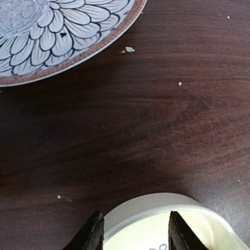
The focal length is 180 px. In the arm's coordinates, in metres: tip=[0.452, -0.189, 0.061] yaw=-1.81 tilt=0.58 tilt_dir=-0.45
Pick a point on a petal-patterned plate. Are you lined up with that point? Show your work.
Petal-patterned plate: pixel (98, 34)
Spot straight below the gripper: (129, 200)
Error right in the picture: about -0.027 m
Error up in the picture: about 0.129 m
Picture right, in the arm's axes = (cos(yaw), sin(yaw)) = (cos(-1.81), sin(-1.81)) = (-0.237, -0.972)
Picture up, in the arm's axes = (-sin(yaw), cos(yaw)) = (0.972, -0.237)
Move = error right * picture right + error up * picture up = -0.027 * (-0.237, -0.972) + 0.129 * (0.972, -0.237) = (0.132, -0.004) m
Target = tip + move = (0.452, -0.189) + (0.132, -0.004) = (0.584, -0.193) m
Length of the move = sqrt(0.132^2 + (-0.004)^2) = 0.132 m
Lined up (within 0.02 m)? 0.132 >= 0.02, so no
